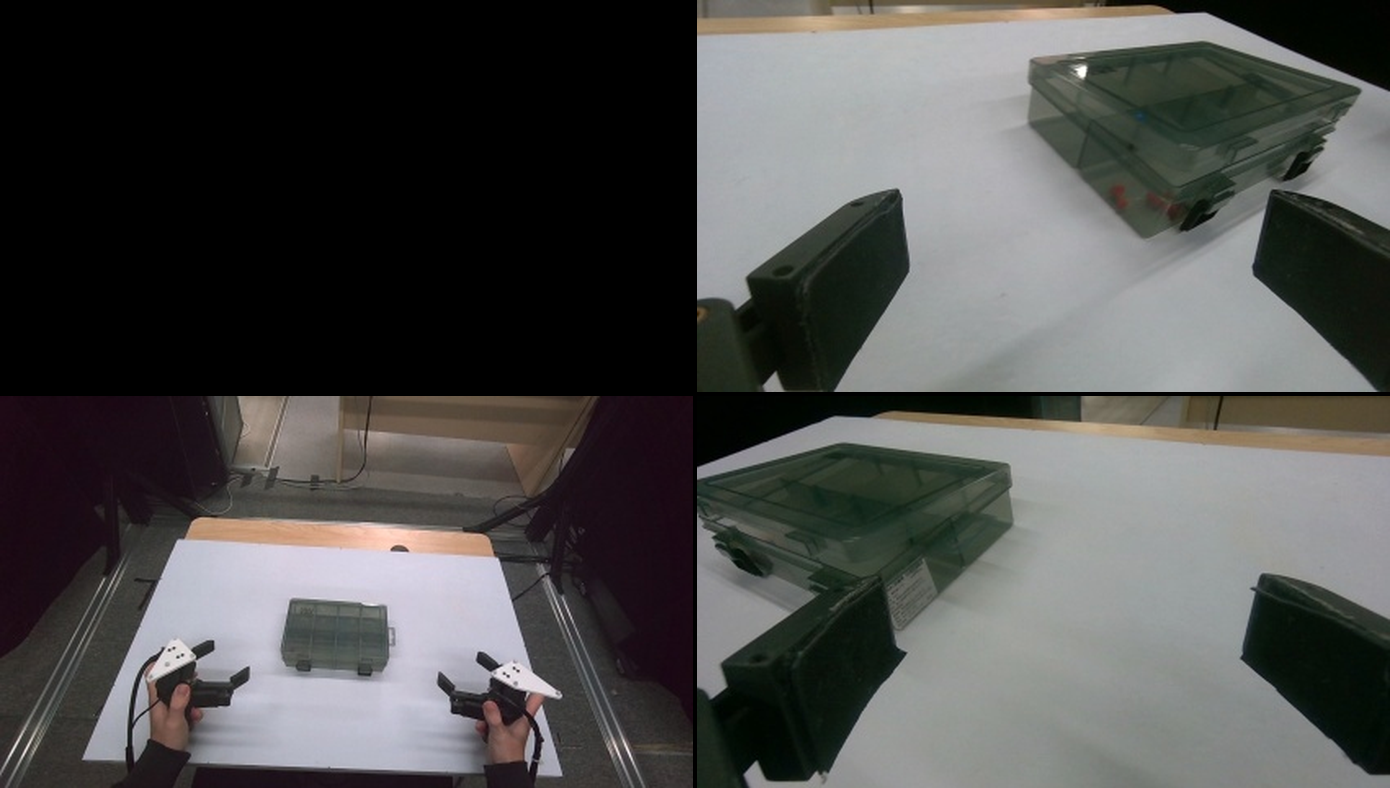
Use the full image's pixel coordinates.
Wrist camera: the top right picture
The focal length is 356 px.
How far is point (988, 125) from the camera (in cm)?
25.6
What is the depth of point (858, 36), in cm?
32.4
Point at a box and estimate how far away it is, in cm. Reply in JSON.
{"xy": [1188, 113], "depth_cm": 24.7}
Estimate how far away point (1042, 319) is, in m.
0.155
